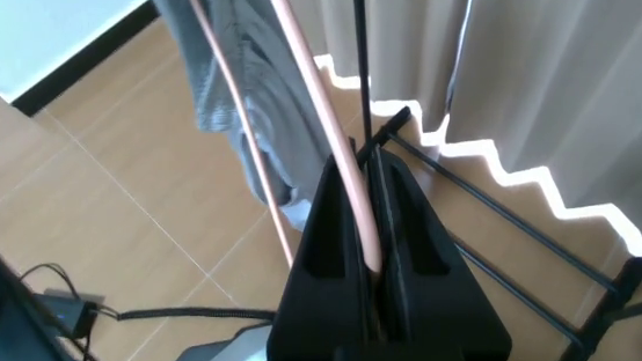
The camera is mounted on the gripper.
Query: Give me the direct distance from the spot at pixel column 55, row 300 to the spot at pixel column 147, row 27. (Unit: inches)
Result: 44.0 inches
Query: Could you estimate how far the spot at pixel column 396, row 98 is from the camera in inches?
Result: 44.7 inches
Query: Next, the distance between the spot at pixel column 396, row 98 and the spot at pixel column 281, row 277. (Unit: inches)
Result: 24.5 inches
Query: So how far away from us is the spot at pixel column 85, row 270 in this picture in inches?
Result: 45.9 inches
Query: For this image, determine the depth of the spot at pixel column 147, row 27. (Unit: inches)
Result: 63.6 inches
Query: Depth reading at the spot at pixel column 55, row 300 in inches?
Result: 43.1 inches
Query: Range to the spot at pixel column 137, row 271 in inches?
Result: 44.5 inches
